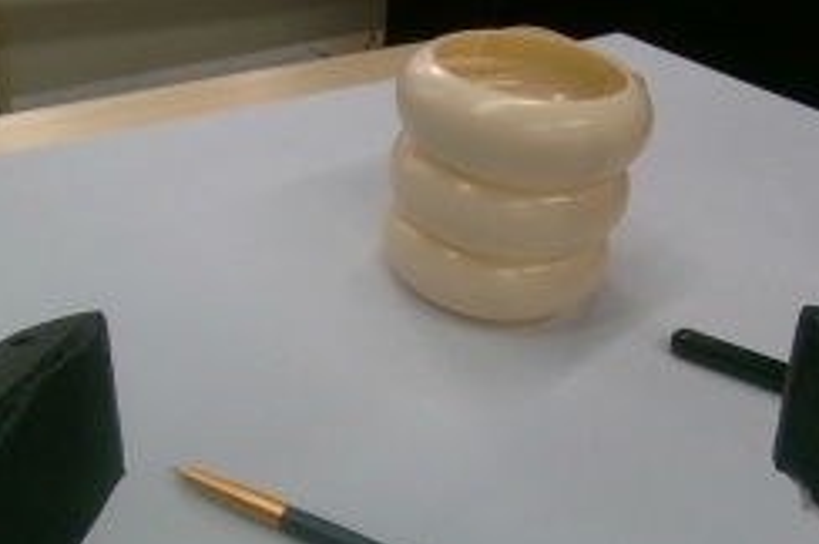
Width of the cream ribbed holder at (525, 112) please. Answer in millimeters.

Approximately 97 mm.

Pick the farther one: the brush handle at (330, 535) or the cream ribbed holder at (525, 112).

The cream ribbed holder.

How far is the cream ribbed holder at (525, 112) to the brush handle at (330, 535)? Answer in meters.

Approximately 0.156 m.

